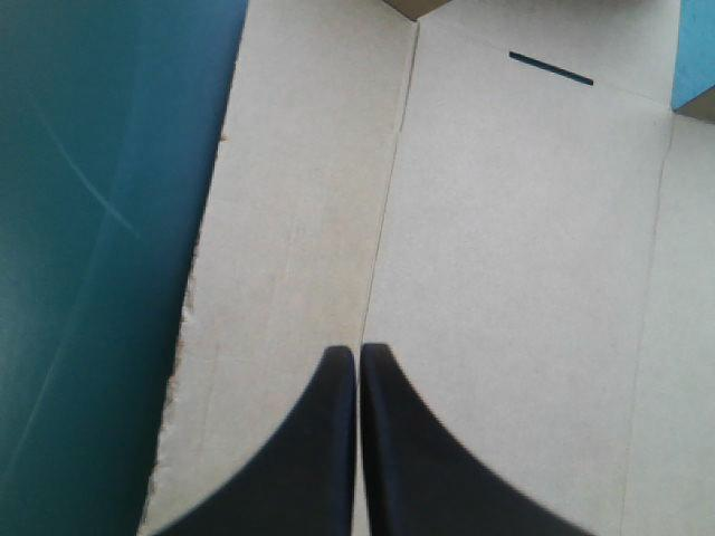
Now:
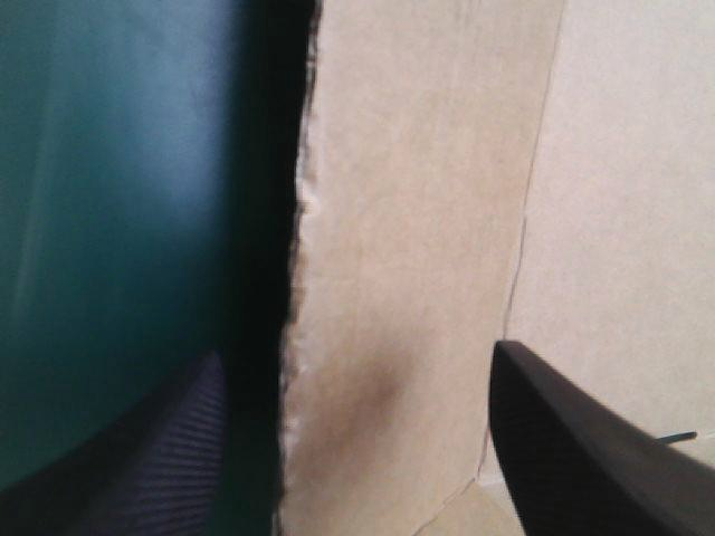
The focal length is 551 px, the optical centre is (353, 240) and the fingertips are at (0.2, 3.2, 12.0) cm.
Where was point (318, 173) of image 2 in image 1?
[194, 304]
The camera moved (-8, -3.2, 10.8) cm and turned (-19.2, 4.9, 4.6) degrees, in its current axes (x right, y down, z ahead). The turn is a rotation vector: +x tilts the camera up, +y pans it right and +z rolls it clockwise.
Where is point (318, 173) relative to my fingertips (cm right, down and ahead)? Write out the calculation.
Match in image 1: (194, 304)
Lens distortion: small
With the camera's turn undone = (194, 304) rotated by (19.2, -4.9, -4.6) degrees = (137, 132)
Parallax in x = 137 - 318 = -181 px
Pixels from centre = 137 - 353 = -216 px
Depth = (focal length * move right - pixels from centre * move ahead) / parallax = (551 * (-8) - (-216) * 10.8) / (-181) = (-4408 - (-2332.8)) / (-181) = -2075.2 / (-181) = 11.5 cm
Right of the camera = (x - centre x) * depth / focal length = (318 - 353) * 11.5 / 551 = -0.7 cm
Down from the camera = (y - centre y) * depth / focal length = (173 - 240) * 11.5 / 551 = -1.4 cm
From the fingertips = (right, down, depth) - fingertips = (-0.7, -1.4, 11.5) - (0.2, 3.2, 12.0) = (-0.9, -4.6, -0.5) cm
Would the fingertips close on that exact spot? no
